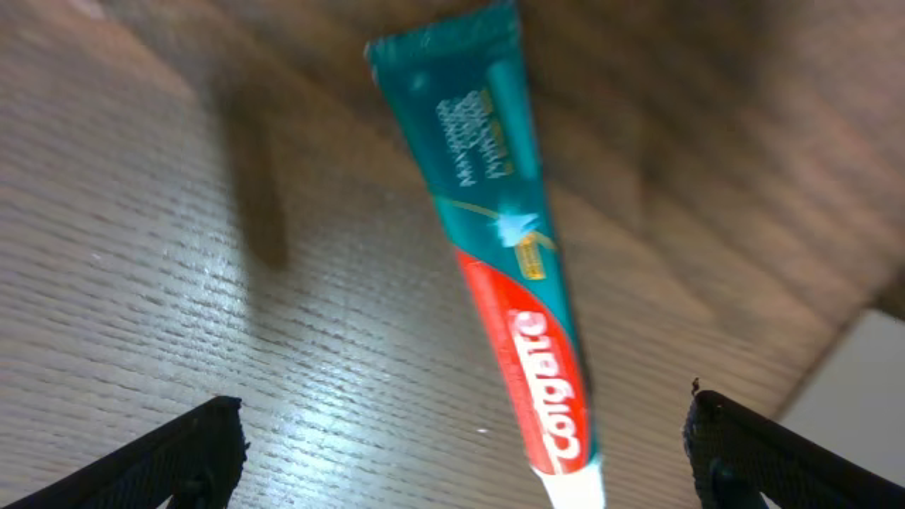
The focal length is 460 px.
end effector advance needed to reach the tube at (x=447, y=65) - 38 mm
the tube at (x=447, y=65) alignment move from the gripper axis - left by 1 mm, then up by 65 mm
